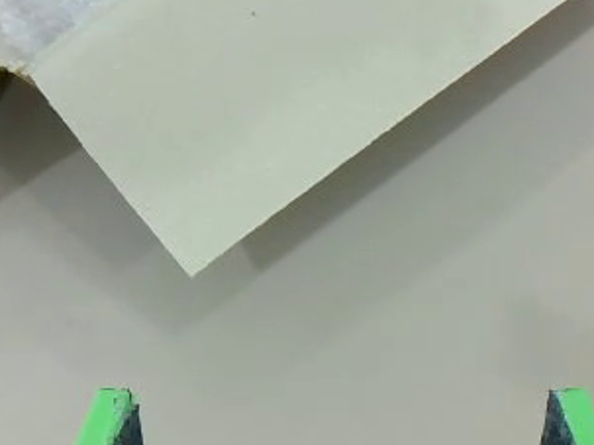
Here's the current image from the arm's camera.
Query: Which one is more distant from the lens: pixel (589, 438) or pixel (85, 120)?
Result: Between pixel (85, 120) and pixel (589, 438), the one that lies farther from the camera is pixel (85, 120).
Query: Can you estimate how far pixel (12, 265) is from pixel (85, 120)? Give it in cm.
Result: From pixel (85, 120) to pixel (12, 265) it is 13.6 centimetres.
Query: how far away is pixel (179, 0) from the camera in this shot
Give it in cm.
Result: In this image, the depth of pixel (179, 0) is roughly 32.2 centimetres.
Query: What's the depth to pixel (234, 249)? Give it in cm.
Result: Pixel (234, 249) sits 40.2 centimetres from the camera.
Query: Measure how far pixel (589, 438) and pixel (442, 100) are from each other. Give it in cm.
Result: Pixel (442, 100) lies at a distance from pixel (589, 438) of about 31.0 centimetres.
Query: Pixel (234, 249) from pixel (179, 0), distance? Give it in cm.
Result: The straight-line distance between pixel (234, 249) and pixel (179, 0) is 14.6 centimetres.
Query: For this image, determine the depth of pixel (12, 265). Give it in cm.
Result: The camera is separated from pixel (12, 265) by 41.4 centimetres.
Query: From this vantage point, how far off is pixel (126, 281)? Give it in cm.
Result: In camera coordinates, pixel (126, 281) has a depth of 40.6 centimetres.
